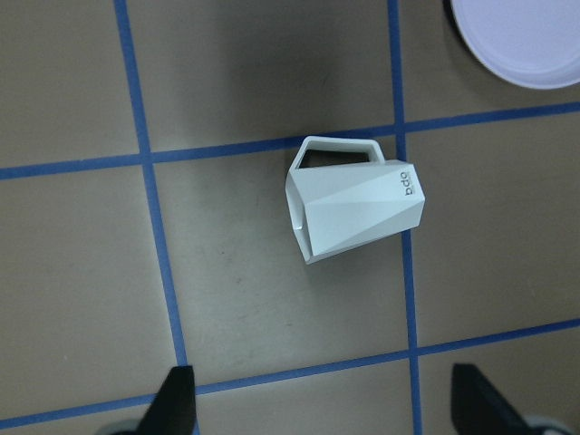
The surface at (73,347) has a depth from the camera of 40.2 cm.
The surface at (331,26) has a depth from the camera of 37.9 cm.
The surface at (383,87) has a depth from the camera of 39.6 cm.
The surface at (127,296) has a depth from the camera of 40.0 cm.
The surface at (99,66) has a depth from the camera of 35.9 cm.
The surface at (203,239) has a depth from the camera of 40.0 cm.
